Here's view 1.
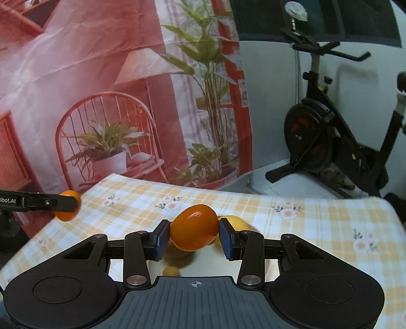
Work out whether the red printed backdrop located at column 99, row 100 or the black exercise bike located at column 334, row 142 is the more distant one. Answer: The black exercise bike is farther.
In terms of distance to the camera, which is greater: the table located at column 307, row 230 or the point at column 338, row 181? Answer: I'd go with the point at column 338, row 181.
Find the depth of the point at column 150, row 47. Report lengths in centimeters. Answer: Roughly 64.2 centimeters from the viewpoint.
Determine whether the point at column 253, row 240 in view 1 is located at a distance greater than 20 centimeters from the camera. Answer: no
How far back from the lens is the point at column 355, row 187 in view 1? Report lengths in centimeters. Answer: I'd say 103.2 centimeters.
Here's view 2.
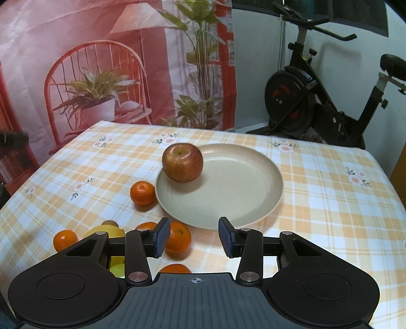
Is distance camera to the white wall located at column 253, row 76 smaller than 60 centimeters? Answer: no
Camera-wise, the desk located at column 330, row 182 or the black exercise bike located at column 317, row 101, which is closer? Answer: The desk sits closer.
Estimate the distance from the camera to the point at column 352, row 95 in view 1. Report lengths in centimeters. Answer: That's 93.6 centimeters.
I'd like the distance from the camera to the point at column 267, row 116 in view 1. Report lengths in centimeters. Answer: The depth is 136.6 centimeters.
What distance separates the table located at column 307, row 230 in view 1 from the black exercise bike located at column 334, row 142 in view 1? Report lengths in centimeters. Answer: It's about 92.0 centimeters.
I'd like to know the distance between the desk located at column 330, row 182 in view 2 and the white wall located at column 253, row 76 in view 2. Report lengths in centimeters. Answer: The distance is about 128.0 centimeters.
